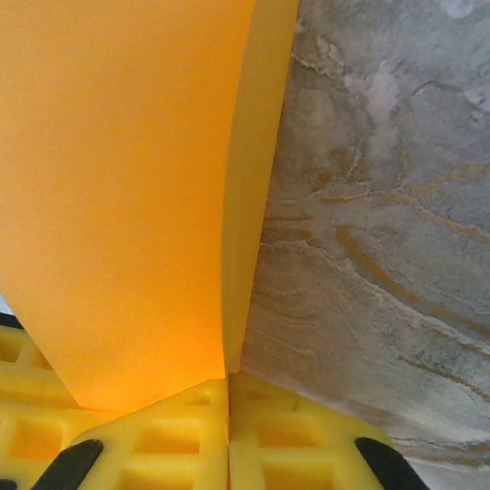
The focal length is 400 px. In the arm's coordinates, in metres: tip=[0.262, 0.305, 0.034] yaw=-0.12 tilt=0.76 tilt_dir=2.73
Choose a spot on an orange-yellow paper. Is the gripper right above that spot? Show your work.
Orange-yellow paper: pixel (97, 94)
Going straight down, the gripper lands at: (272, 367)
Gap right in the image ≈ -0.030 m
Gap up in the image ≈ 0.069 m
Image right, in the arm's axes = (cos(yaw), sin(yaw)) = (cos(-0.12), sin(-0.12)) = (0.993, -0.120)
Image up, in the arm's axes = (-sin(yaw), cos(yaw)) = (0.120, 0.993)
Move = gap right × image right + gap up × image up = -0.030 × (0.993, -0.120) + 0.069 × (0.120, 0.993) = (-0.022, 0.072) m
Goal = tip + move = (0.262, 0.305) + (-0.022, 0.072) = (0.240, 0.377) m
Length of the move = √((-0.022)² + 0.072²) = 0.075 m
Lined up (within 0.02 m)? 0.075 ≥ 0.02, so no
